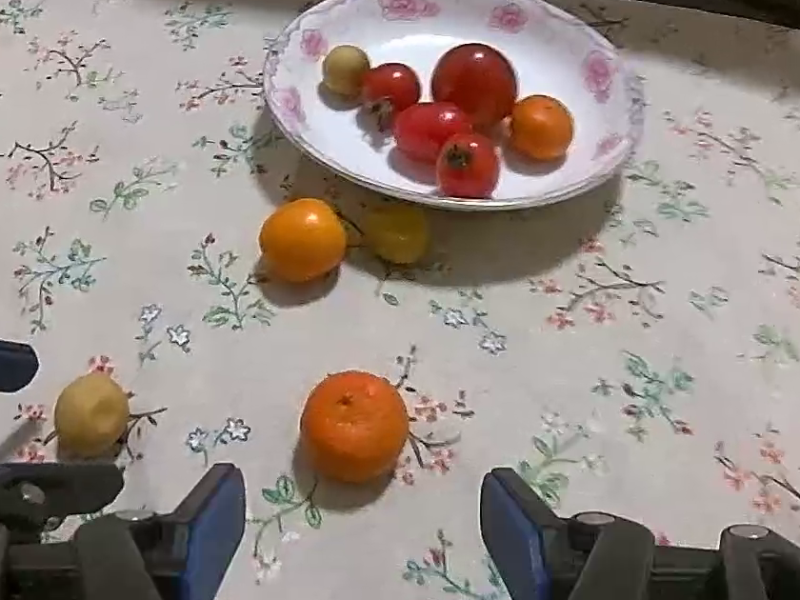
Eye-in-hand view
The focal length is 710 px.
Q1. To set a cup at the far left of the pair in the image, next to which object should it go, the tan round fruit at pixel (92, 410) or the small orange at pixel (351, 414)?
(a) the tan round fruit
(b) the small orange
A1. a

Q2. Suppose a tracker confused the two and placed the small orange at pixel (351, 414) at the large tomato at pixel (473, 75)'s location. In the image, is its error toward the right or left?
(a) left
(b) right
A2. b

Q3. Would the tan round fruit at pixel (92, 410) have to move rightward in the image to sit directly above or below the large tomato at pixel (473, 75)?
(a) no
(b) yes
A3. b

